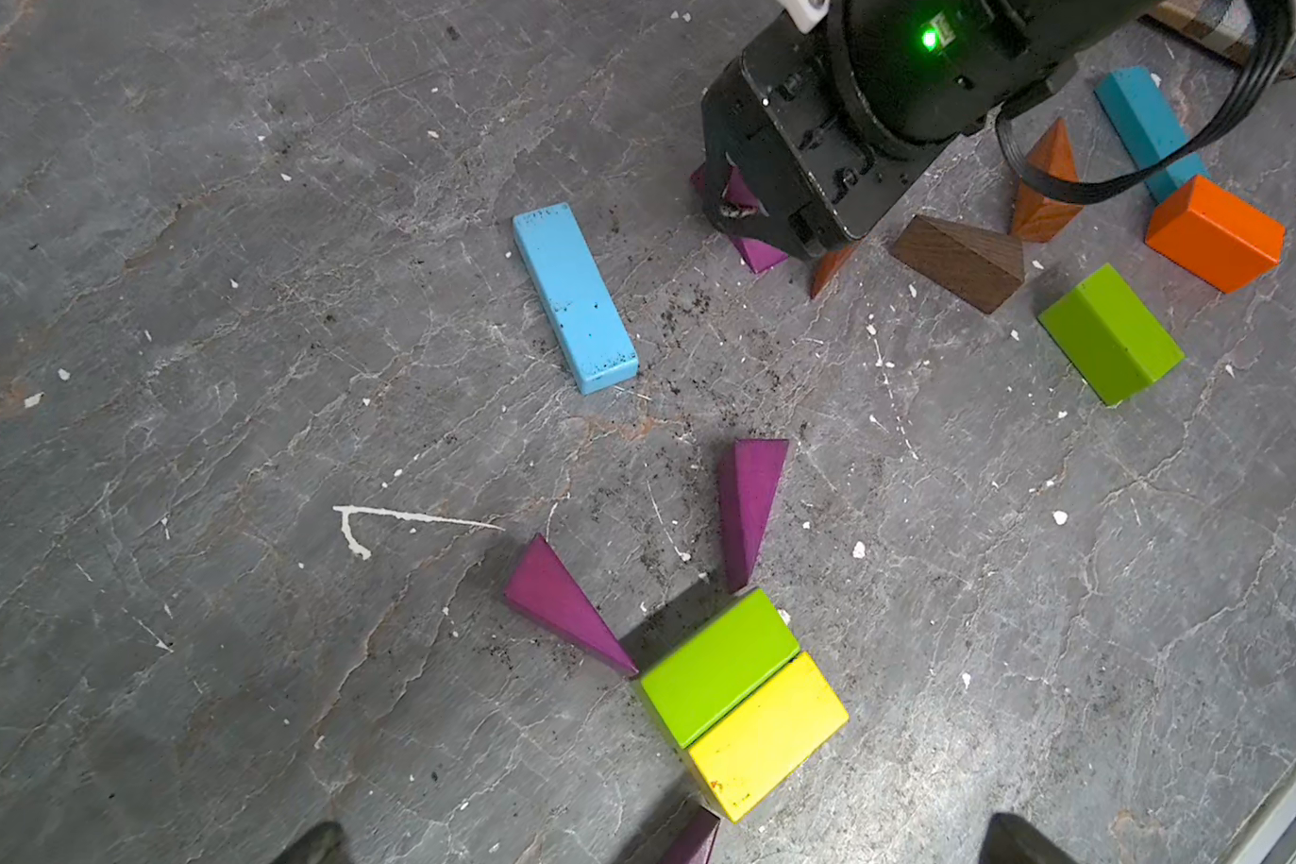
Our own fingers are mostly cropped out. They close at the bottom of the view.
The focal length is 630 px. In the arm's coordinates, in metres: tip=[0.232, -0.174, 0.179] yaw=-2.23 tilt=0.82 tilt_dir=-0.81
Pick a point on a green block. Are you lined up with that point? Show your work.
Green block: at (716, 664)
Spot straight below the gripper: (600, 792)
Error right in the image ≈ 0.040 m
Error up in the image ≈ 0.043 m
Image right, in the arm's axes = (cos(yaw), sin(yaw)) = (cos(-2.23), sin(-2.23)) = (-0.612, -0.790)
Image up, in the arm's axes = (-sin(yaw), cos(yaw)) = (0.790, -0.612)
Move = error right × image right + error up × image up = 0.040 × (-0.612, -0.790) + 0.043 × (0.790, -0.612) = (0.009, -0.058) m
Goal = tip + move = (0.232, -0.174) + (0.009, -0.058) = (0.241, -0.232) m
Distance to move = √(0.009² + (-0.058)²) = 0.059 m
Lined up (within 0.02 m)? 0.059 ≥ 0.02, so no
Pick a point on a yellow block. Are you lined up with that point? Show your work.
Yellow block: at (768, 735)
Spot straight below the gripper: (600, 792)
Error right in the image ≈ 0.060 m
Error up in the image ≈ 0.019 m
Image right, in the arm's axes = (cos(yaw), sin(yaw)) = (cos(-2.23), sin(-2.23)) = (-0.612, -0.790)
Image up, in the arm's axes = (-sin(yaw), cos(yaw)) = (0.790, -0.612)
Move = error right × image right + error up × image up = 0.060 × (-0.612, -0.790) + 0.019 × (0.790, -0.612) = (-0.022, -0.059) m
Goal = tip + move = (0.232, -0.174) + (-0.022, -0.059) = (0.210, -0.233) m
Distance to move = √((-0.022)² + (-0.059)²) = 0.063 m
Lined up (within 0.02 m)? 0.063 ≥ 0.02, so no
